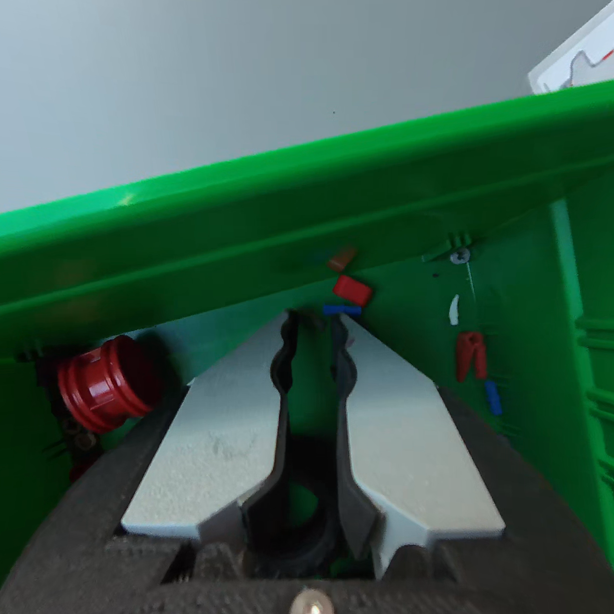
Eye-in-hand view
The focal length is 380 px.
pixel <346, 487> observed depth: 0.068 m
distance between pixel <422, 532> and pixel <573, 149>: 0.080 m
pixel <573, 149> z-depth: 0.079 m
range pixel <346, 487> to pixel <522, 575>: 0.031 m
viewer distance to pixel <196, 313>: 0.156 m
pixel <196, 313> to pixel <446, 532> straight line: 0.124 m
